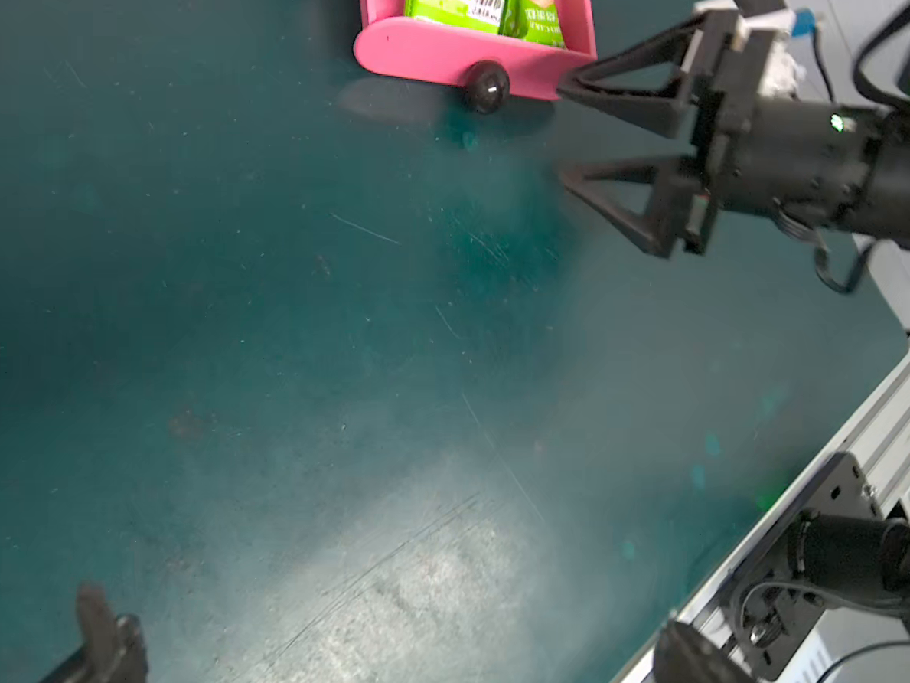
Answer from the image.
Q1. The green cookie packet at pixel (530, 17), relative to the gripper: left side or right side? Format: JSON
A1. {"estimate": "right"}

Q2. How far forward must the end effector still travel before its fingertips draw even with the green cookie packet at pixel (530, 17) in cm? Roughly is fine. Format: JSON
A2. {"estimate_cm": 34}

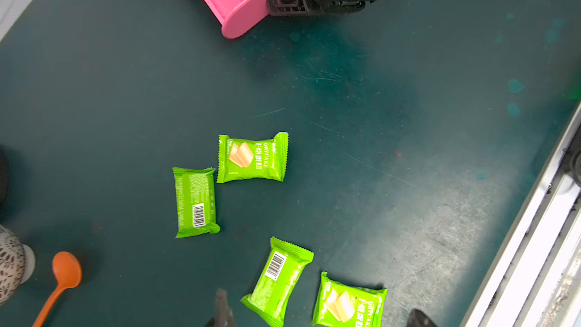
Q3. The orange spoon at pixel (65, 263), relative to the gripper: left side or right side? Format: JSON
A3. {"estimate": "left"}

Q4. How far forward must the end effector still travel before its fingertips draw even with the orange spoon at pixel (65, 263) in cm? Roughly is fine. Format: JSON
A4. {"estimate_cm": 15}

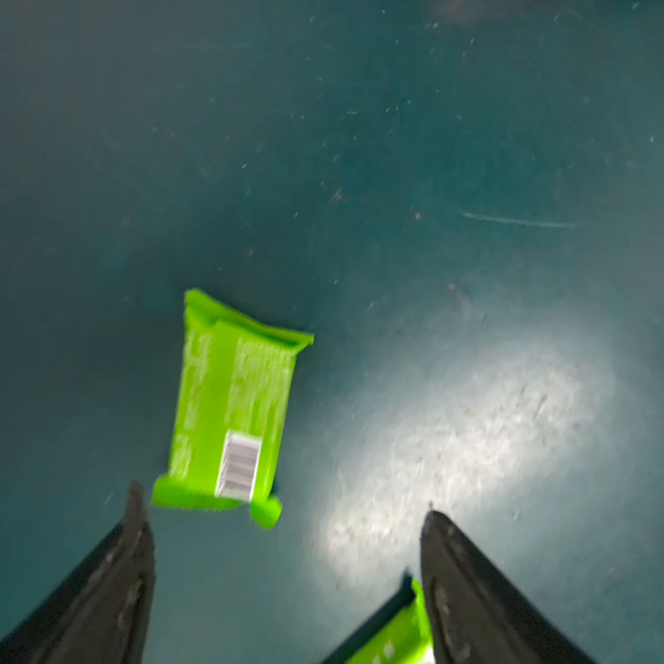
Q5. The green cookie packet at pixel (240, 353), relative to the gripper: left side or right side? Format: JSON
A5. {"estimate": "left"}

Q6. How far forward must the end effector still travel before its fingertips draw even with the green cookie packet at pixel (240, 353) in cm? Roughly is fine. Format: JSON
A6. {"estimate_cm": 6}

